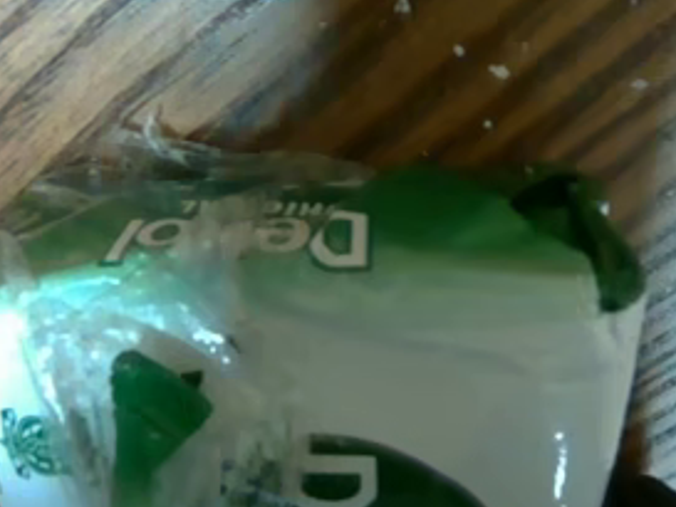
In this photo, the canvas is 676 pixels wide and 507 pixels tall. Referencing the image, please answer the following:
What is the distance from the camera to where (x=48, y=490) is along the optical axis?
65 millimetres

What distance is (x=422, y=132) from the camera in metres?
0.077

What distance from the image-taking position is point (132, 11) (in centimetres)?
7.3

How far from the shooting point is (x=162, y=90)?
0.077 m

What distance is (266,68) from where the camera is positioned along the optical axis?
75mm

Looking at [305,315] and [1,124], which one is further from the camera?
[1,124]

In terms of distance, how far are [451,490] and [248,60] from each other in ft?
0.138

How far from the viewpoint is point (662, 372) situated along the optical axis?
0.088m

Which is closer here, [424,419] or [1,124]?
[424,419]

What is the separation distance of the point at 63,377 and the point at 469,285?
1.22 inches

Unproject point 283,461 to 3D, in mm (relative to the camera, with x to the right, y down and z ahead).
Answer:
(-4, 16, 61)

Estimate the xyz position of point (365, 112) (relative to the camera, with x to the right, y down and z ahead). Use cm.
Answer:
(0.3, -1.3, 7.6)

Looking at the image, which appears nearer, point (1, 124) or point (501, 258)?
point (501, 258)

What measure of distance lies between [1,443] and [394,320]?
0.109ft

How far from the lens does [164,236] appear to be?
62mm

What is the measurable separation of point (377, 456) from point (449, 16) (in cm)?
3.9

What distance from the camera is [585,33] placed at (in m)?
0.071

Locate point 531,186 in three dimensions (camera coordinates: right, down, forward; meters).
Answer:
(0.017, -0.006, 0.073)

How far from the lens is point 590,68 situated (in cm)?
7.3

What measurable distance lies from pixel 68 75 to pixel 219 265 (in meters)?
0.031

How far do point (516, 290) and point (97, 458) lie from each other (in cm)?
3.4
